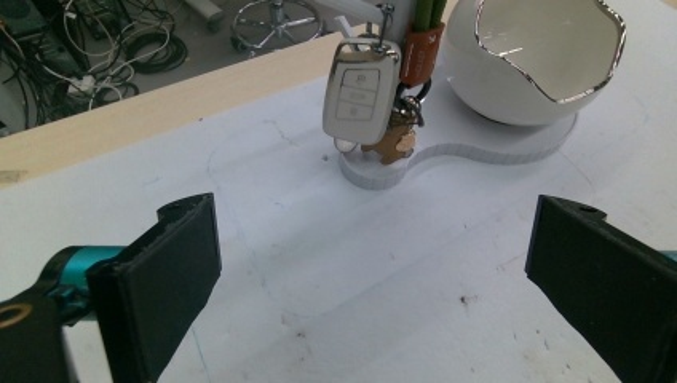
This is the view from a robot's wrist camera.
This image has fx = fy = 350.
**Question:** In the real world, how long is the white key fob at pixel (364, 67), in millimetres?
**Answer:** Along its longest axis, the white key fob at pixel (364, 67) measures 65 mm.

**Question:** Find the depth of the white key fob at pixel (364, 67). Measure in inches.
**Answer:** From the viewpoint of this photo, the white key fob at pixel (364, 67) is 7.4 in away.

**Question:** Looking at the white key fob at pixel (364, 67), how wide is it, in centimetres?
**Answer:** The true width of the white key fob at pixel (364, 67) is 3.9 cm.

